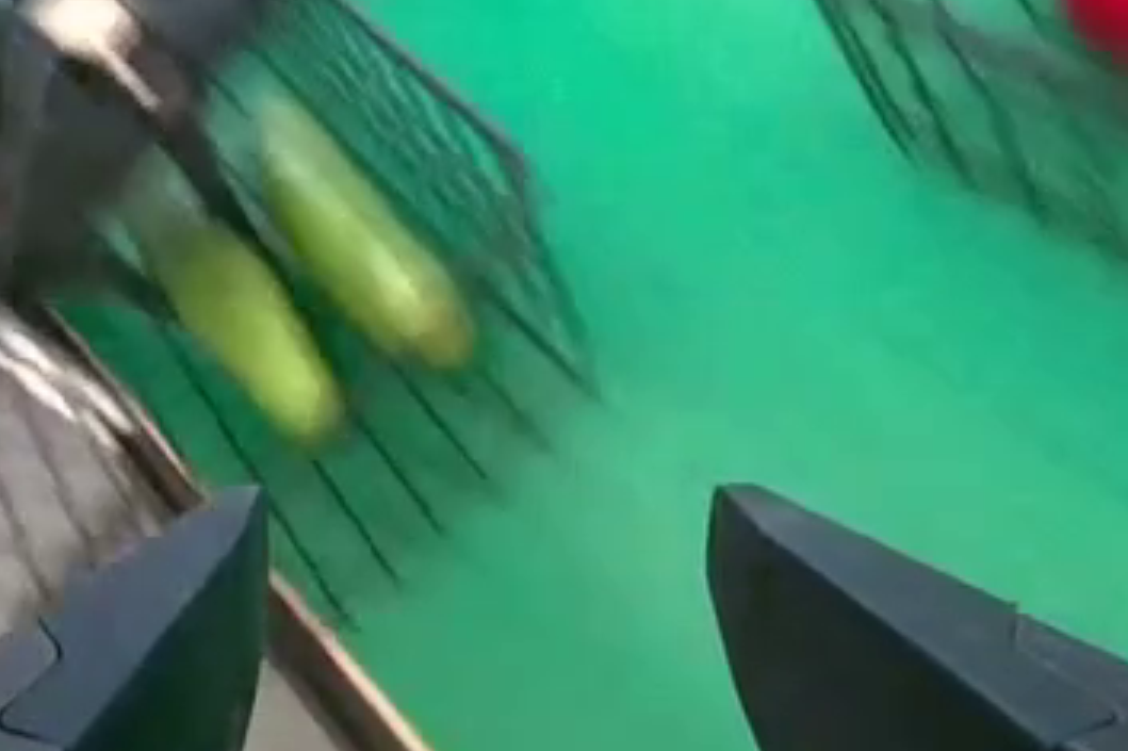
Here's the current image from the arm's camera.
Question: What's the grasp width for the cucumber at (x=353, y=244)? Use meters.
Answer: My estimate is 0.041m.

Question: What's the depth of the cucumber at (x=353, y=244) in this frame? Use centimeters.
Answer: 42.2cm from the camera.

